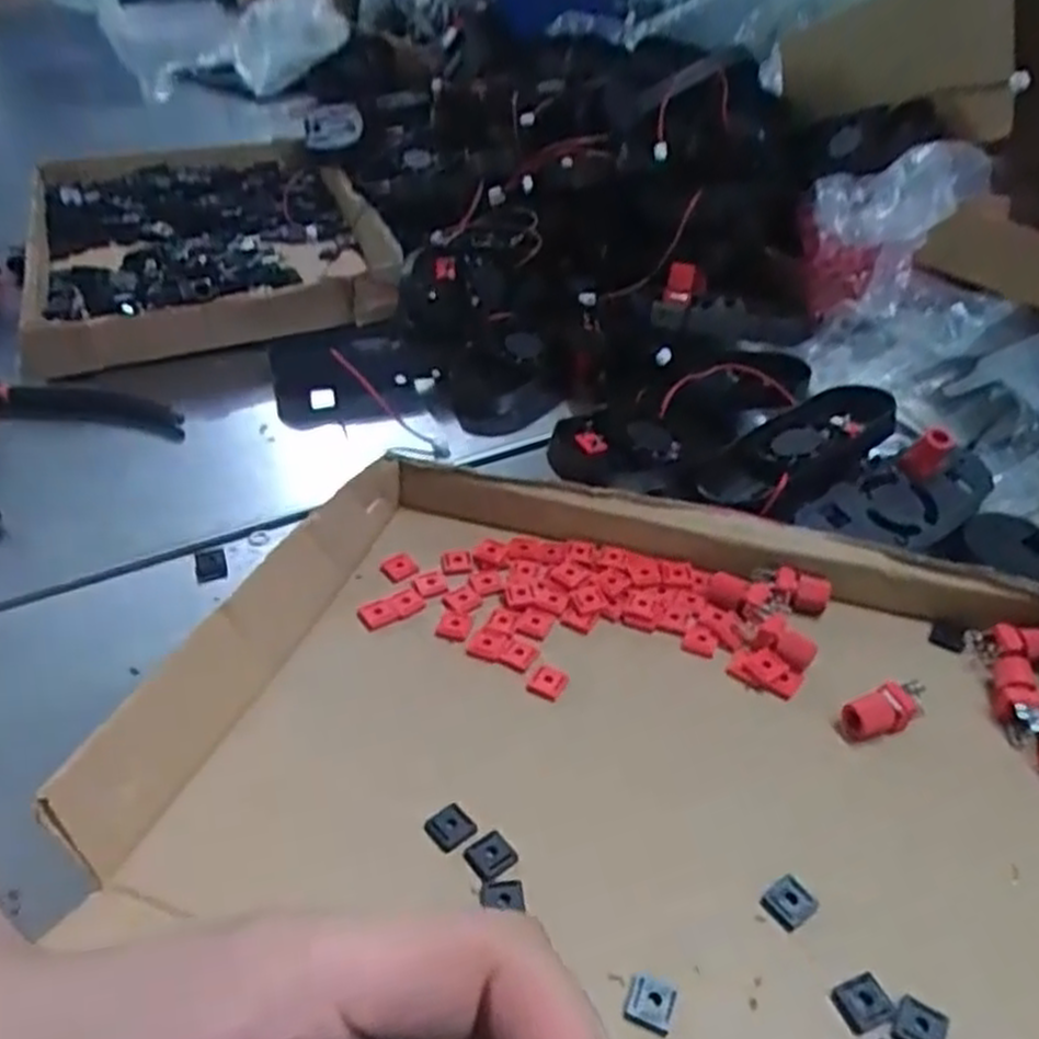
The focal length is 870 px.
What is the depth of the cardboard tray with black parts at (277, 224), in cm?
65.1
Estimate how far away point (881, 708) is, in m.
0.326
